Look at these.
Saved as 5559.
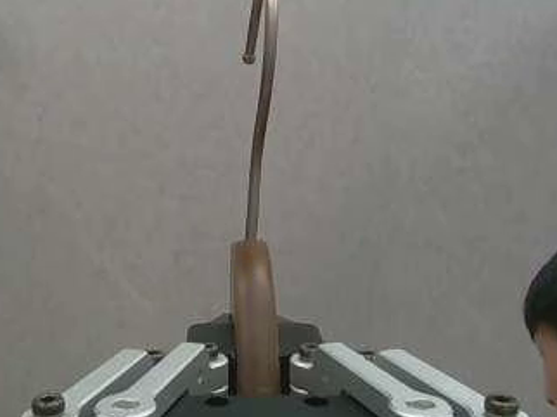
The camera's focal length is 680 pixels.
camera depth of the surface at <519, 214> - 164 cm
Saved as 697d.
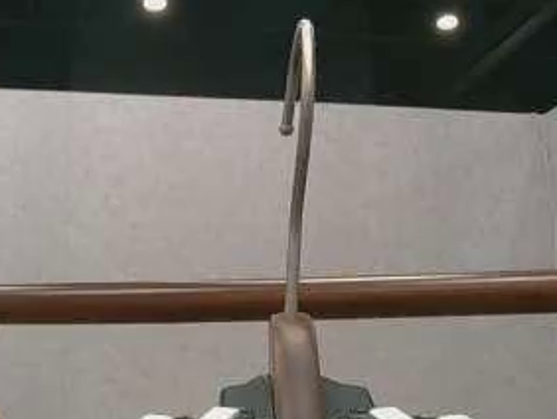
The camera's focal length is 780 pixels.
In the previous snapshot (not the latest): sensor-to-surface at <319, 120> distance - 158 cm
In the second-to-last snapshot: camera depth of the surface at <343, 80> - 160 cm
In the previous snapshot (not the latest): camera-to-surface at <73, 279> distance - 148 cm
